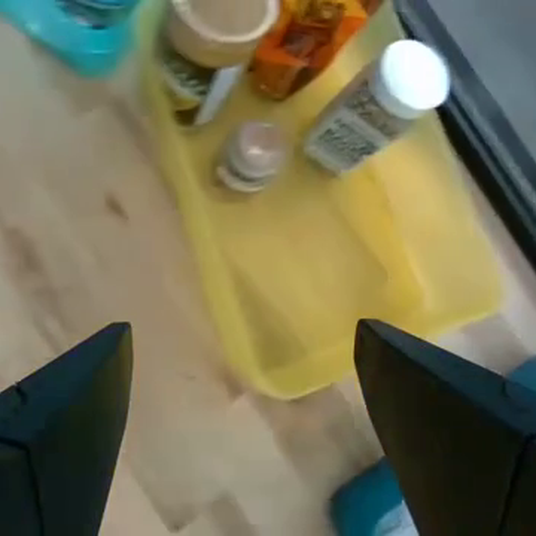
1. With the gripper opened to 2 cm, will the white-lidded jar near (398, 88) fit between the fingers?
no
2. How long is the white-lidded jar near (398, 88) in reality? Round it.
around 10 cm
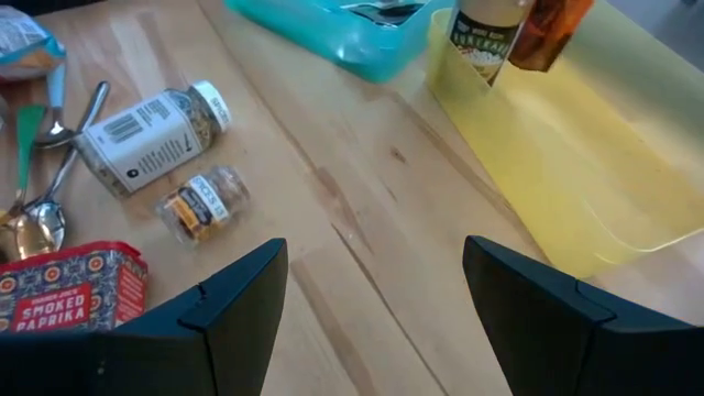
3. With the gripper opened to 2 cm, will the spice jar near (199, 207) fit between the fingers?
no
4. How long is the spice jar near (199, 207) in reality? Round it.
around 6 cm
